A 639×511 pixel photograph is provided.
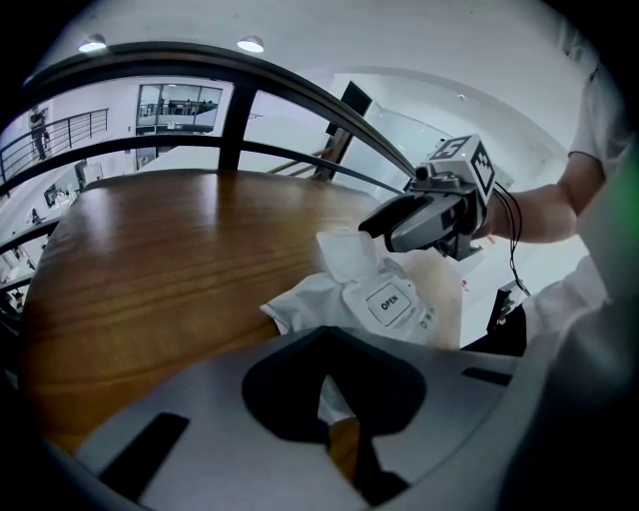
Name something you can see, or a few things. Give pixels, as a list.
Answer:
- white wipe (343,255)

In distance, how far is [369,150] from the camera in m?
3.170

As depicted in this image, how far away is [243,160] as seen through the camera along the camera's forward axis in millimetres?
1491

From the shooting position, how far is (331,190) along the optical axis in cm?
49.4

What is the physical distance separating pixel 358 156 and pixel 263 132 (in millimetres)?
2780

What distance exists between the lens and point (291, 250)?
0.206 m

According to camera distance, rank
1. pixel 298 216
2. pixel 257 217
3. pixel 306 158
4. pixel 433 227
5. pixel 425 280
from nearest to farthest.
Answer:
pixel 433 227
pixel 257 217
pixel 298 216
pixel 425 280
pixel 306 158

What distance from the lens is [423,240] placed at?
0.440 feet

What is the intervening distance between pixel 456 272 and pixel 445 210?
57.7 centimetres

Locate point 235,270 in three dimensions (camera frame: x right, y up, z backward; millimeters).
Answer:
(-94, -16, -147)

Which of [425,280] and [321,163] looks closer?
[425,280]

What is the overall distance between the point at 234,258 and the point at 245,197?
15.3 centimetres

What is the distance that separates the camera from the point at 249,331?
11.3 cm

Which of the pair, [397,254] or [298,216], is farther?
[397,254]

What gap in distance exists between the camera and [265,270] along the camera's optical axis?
0.164m

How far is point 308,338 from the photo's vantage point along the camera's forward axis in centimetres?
8.3

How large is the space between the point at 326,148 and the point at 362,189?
6.540 ft

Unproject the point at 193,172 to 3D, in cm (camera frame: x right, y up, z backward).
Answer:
(-28.0, 18.2, -24.0)
